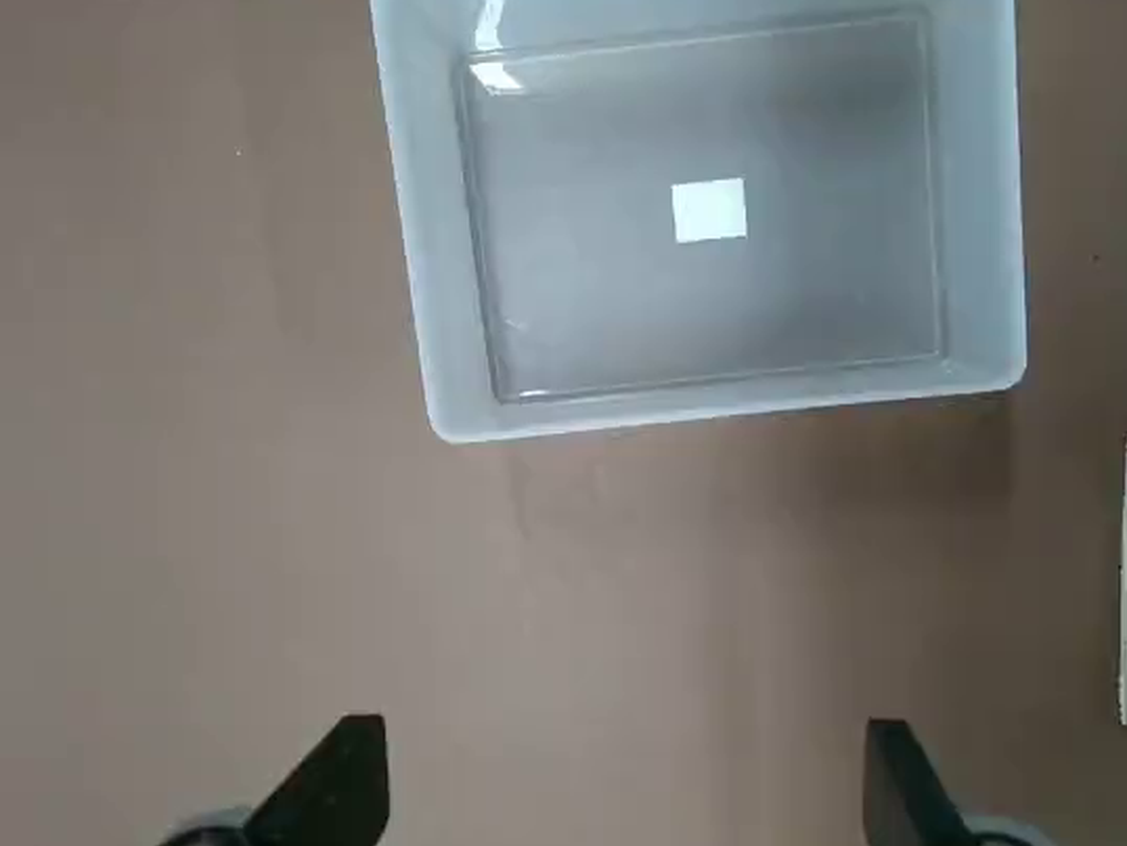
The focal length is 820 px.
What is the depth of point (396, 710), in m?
0.577
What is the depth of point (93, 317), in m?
0.538
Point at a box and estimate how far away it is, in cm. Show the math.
Position in the image: (713, 405)
Endpoints: (399, 209), (1018, 147)
Apparent size = √((1018 − 399)² + (209 − 147)²) = 622 px
Physical size ≈ 32.4 cm
Depth = focal length × physical size ÷ apparent size = 820 × 32.4 ÷ 622 = 42.7 cm
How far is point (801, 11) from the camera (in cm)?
49.3
